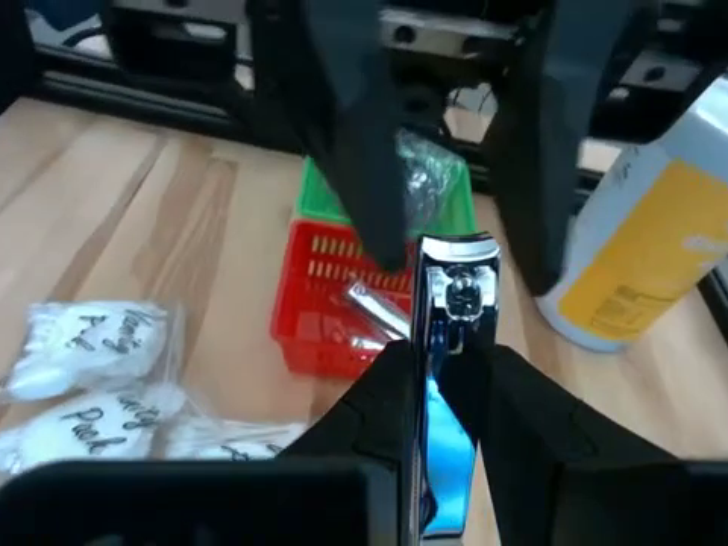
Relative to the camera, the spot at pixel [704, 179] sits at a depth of 29.8 cm.
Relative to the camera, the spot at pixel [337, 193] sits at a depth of 11.6 cm.
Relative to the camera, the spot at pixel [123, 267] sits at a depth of 39.2 cm.
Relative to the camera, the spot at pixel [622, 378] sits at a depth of 41.3 cm.
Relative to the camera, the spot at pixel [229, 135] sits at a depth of 52.1 cm.
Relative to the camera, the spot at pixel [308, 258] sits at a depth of 39.9 cm.
